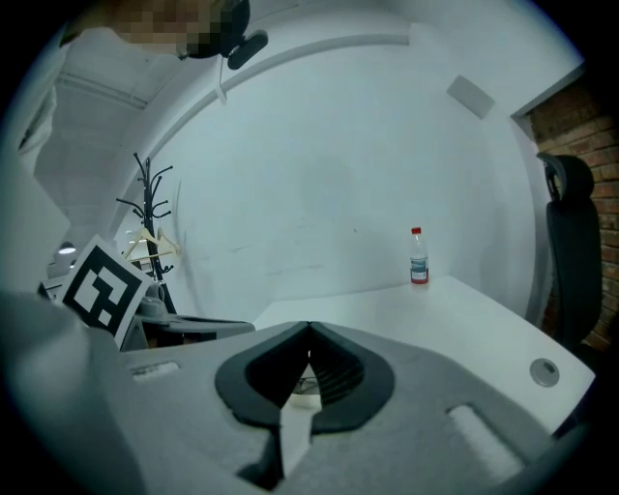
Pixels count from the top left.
The camera sees the spot at [350, 271] at a depth of 58.9 centimeters.
The camera sees the spot at [363, 187] at a depth of 54.3 centimeters.
The camera sees the spot at [372, 224] at a depth of 55.0 centimeters.
The camera sees the spot at [332, 126] at a depth of 53.7 centimeters.
The camera sees the spot at [203, 332] at a depth of 11.1 centimeters.
The camera sees the spot at [348, 223] at a depth of 57.3 centimeters.
